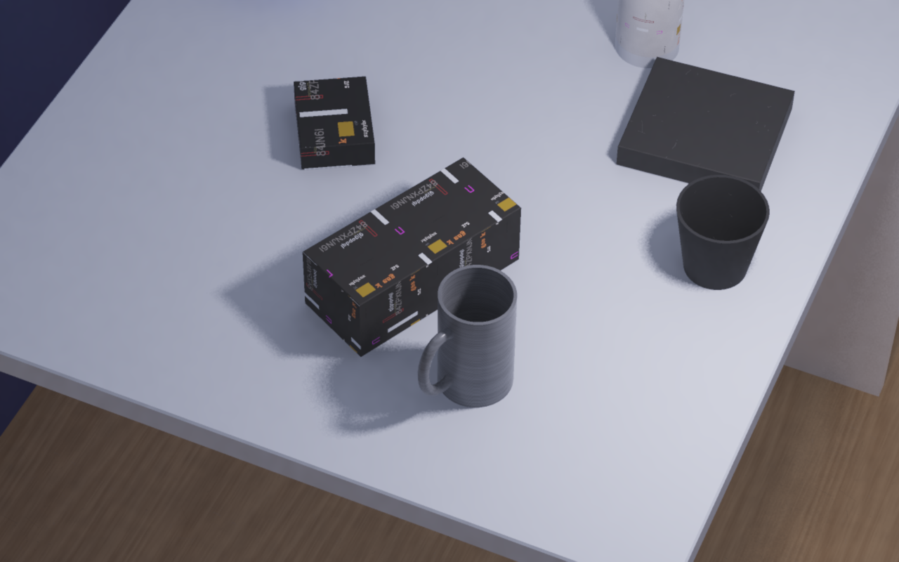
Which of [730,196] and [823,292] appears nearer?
[730,196]

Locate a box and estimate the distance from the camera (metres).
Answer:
(409,254), 2.214 metres

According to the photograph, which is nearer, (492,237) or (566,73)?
(492,237)

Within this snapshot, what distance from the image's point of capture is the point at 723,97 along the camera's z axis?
241.1 centimetres

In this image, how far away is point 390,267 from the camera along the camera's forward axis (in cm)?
220.4

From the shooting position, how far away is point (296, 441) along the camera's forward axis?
2165mm

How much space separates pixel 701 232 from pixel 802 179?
0.13 metres

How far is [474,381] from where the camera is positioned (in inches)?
85.22

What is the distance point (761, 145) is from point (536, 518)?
47.0 cm

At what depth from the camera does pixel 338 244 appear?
2221 mm

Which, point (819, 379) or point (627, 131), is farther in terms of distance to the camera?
point (819, 379)

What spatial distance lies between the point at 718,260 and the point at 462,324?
270 millimetres

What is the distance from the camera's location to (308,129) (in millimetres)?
2372

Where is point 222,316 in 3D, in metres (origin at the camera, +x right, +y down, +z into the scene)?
(-0.204, 0.032, 2.258)

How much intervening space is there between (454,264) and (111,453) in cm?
94.4

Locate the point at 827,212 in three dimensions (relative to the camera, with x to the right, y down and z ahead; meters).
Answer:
(0.353, -0.064, 2.349)

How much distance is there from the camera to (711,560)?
2.96 metres

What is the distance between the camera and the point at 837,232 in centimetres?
233.3
